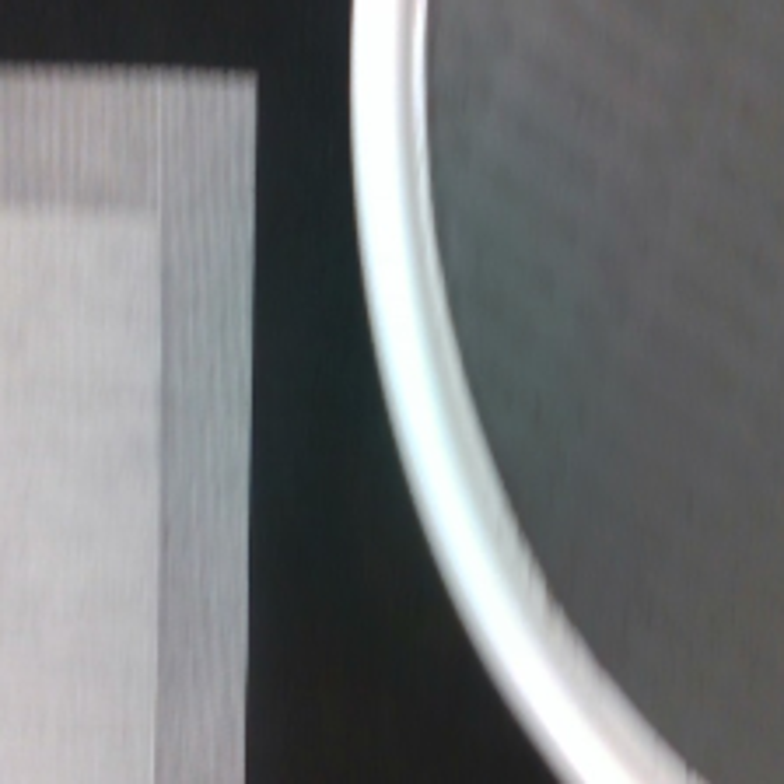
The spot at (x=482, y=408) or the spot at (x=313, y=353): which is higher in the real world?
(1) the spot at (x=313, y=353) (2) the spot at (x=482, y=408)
(2)
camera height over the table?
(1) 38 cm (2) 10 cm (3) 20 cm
(1)
